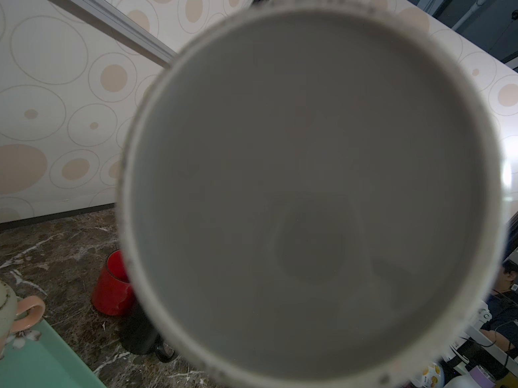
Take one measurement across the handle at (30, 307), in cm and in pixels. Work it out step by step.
True span ≈ 5.1 cm
Endpoints: (24, 329), (34, 295)
Span in pixels = √((34 - 24)² + (329 - 295)²) = 35 px
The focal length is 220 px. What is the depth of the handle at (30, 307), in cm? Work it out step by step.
Depth = focal length × true span / span in pixels = 220 × 5.1 / 35 = 32.1 cm
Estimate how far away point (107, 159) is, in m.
0.586
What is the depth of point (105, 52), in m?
0.436
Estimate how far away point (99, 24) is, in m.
0.400
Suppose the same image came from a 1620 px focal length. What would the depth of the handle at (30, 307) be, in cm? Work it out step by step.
Depth = focal length × true span / span in pixels = 1620 × 5.1 / 35 = 236.1 cm
